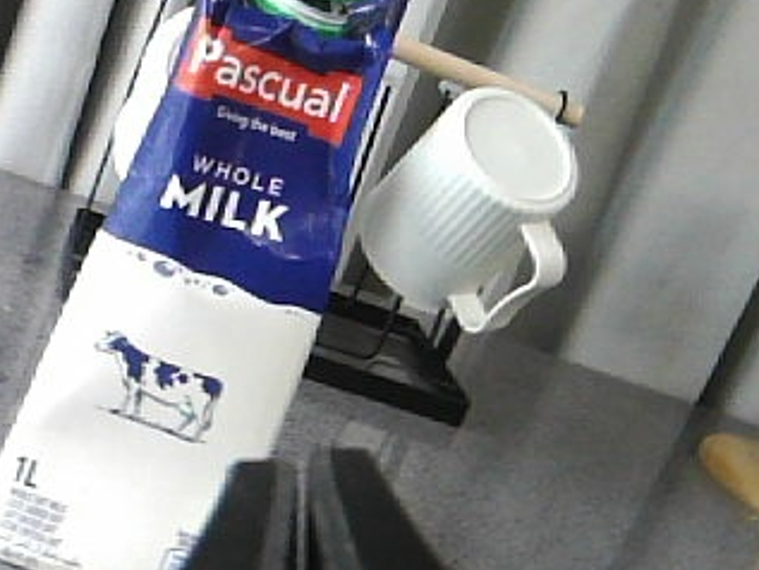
width of the cup located at <463, 207>?
(a) 78mm
(b) 119mm
Answer: (b) 119mm
Can you tell how far the handle located at <549, 264> is from the camera?
(a) 559mm
(b) 274mm
Answer: (a) 559mm
